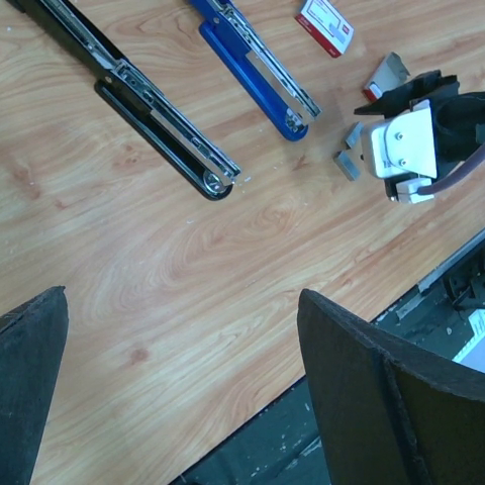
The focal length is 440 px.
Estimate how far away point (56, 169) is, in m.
0.346
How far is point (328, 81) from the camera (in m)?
0.493
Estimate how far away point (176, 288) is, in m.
0.393
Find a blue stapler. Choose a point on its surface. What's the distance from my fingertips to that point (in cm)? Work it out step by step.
Where the fingertips would meet: at (181, 298), depth ≈ 14.9 cm
Blue stapler: at (283, 100), depth ≈ 43.6 cm
Forward = object depth − fingertip depth = 43.6 − 14.9 = 28.7 cm
Right of the fingertips ≈ 9.9 cm
Down from the fingertips ≈ -16.4 cm
Total distance = √(forward² + right² + down²) = √(28.7² + 9.9² + (-16.4)²) = 34.5 cm
